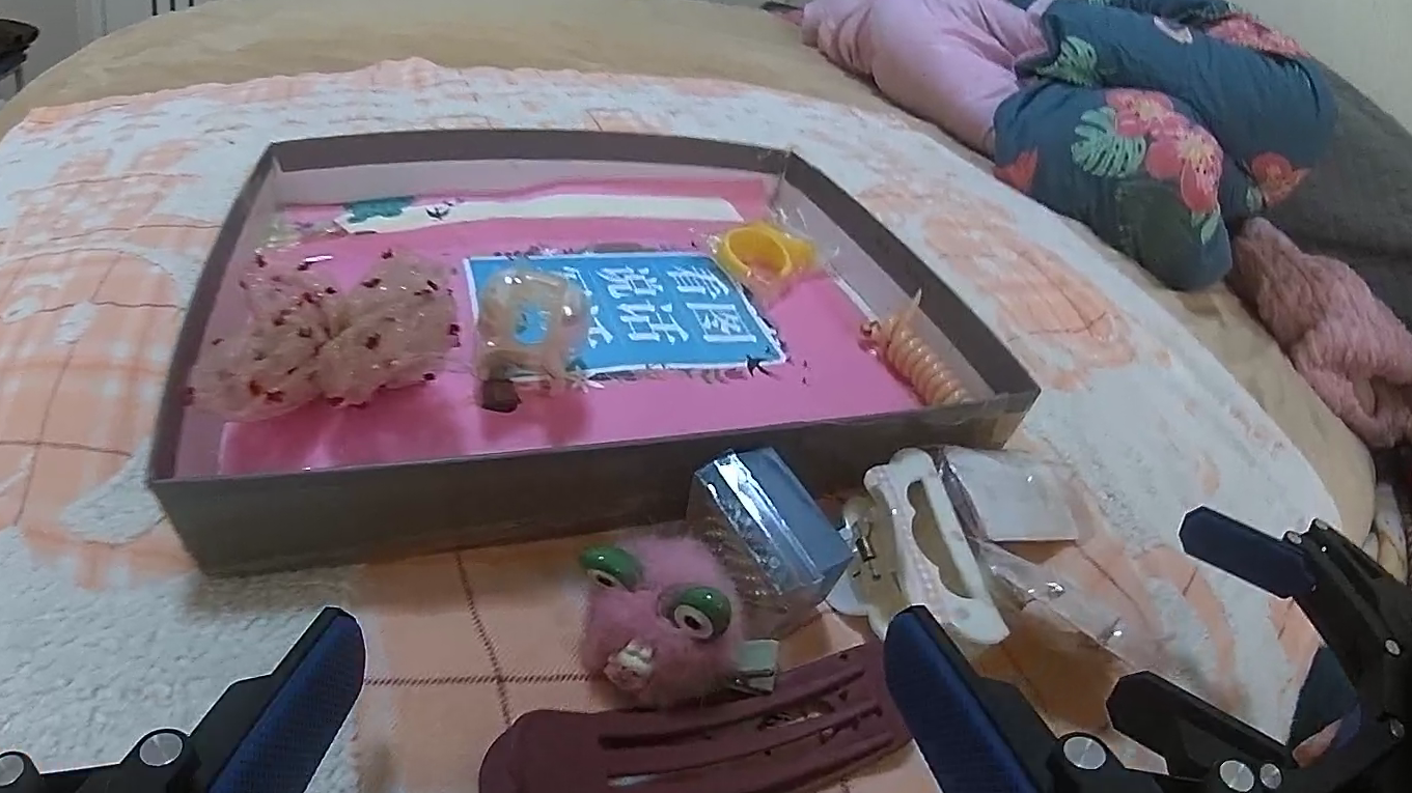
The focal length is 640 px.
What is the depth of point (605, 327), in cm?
24.8
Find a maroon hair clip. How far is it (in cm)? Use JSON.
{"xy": [695, 761], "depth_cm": 12.7}
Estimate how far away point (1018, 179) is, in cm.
61.3
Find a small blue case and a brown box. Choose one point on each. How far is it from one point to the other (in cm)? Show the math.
Small blue case: pixel (763, 522), depth ≈ 15.7 cm
Brown box: pixel (413, 497), depth ≈ 14.8 cm
Offset in the image plane ≈ 8.6 cm
Depth offset = 15.7 − 14.8 = 0.9 cm
Straight-line distance = √(offset in the image plane² + depth offset²) = √(8.6² + 0.9²) = 8.6 cm
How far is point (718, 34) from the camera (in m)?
0.993
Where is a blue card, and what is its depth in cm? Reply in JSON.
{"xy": [631, 310], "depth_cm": 25.7}
